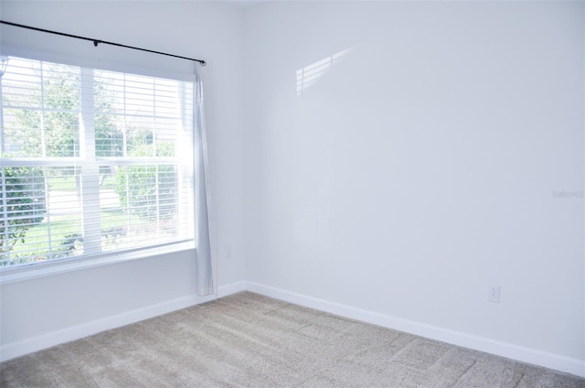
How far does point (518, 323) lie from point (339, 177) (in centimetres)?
170

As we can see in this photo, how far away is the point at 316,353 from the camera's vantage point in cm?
307

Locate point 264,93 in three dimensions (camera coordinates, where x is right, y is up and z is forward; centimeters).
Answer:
(-27, 96, 423)

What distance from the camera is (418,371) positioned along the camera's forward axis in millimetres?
2789

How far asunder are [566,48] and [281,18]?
2359mm

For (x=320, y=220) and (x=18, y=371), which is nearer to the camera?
(x=18, y=371)

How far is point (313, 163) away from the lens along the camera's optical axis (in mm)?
3920

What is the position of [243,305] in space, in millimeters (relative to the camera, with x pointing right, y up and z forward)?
(-449, -1019, 4055)

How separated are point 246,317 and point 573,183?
8.57ft

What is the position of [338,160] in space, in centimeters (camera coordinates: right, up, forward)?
(39, 28, 374)

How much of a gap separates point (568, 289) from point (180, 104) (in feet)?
10.6

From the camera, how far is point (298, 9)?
3.93 metres

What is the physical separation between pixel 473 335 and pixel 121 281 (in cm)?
270

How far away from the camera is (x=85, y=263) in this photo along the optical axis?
334 centimetres

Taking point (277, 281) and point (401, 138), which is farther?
point (277, 281)

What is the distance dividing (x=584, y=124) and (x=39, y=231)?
3602 mm

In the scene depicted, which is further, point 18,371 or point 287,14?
point 287,14

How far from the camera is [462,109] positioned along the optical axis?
3070 mm

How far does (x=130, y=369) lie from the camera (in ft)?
9.31

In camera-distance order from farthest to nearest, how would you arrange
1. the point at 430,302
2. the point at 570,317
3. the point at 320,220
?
the point at 320,220 → the point at 430,302 → the point at 570,317

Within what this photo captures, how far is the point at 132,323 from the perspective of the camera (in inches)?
141

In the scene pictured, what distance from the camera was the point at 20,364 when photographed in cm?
287

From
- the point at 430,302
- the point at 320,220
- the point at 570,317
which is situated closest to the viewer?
the point at 570,317
